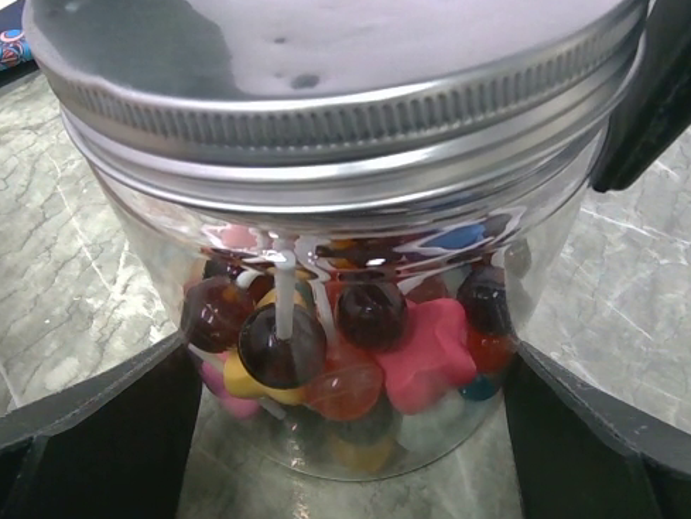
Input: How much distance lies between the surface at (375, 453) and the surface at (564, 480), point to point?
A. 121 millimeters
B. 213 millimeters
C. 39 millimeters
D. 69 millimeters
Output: C
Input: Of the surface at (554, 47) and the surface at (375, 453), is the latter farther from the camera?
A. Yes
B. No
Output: A
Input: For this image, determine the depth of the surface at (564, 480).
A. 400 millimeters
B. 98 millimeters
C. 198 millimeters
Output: B
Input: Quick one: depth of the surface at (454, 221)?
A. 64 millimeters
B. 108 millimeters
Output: A
